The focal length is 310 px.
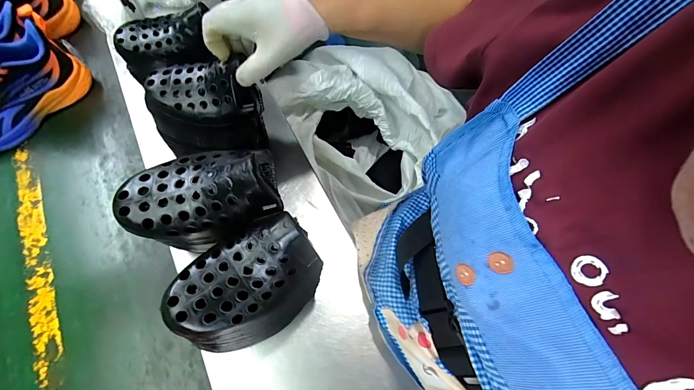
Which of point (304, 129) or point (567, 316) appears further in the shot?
point (304, 129)

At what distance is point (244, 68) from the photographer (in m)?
0.35

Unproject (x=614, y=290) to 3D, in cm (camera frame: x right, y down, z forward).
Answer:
(15.2, 5.4, 17.8)

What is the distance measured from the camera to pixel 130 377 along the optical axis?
396 millimetres

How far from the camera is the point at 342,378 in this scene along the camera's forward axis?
0.39m

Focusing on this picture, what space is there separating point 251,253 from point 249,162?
8.7 centimetres

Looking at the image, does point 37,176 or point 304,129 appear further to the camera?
point 304,129

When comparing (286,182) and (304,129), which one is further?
(304,129)

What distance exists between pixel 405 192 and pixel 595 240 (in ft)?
2.15

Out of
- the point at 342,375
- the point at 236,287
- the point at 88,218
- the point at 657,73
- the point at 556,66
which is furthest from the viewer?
the point at 88,218

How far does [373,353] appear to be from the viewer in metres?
0.40

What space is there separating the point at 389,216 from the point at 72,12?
781 millimetres

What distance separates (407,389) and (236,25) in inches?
18.39

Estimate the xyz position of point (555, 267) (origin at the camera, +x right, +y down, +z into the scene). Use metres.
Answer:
(0.131, 0.045, 0.197)

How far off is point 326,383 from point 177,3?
79.2 centimetres

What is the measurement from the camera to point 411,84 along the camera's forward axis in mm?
1004

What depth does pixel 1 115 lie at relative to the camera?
1.663 ft

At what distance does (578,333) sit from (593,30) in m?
0.17

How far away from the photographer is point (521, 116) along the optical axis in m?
0.21

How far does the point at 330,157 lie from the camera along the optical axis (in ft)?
2.70

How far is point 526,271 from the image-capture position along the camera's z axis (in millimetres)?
207

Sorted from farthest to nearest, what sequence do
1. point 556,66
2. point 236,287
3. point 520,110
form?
1. point 236,287
2. point 520,110
3. point 556,66

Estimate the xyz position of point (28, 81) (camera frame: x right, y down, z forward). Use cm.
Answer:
(-52.2, -18.6, 51.3)
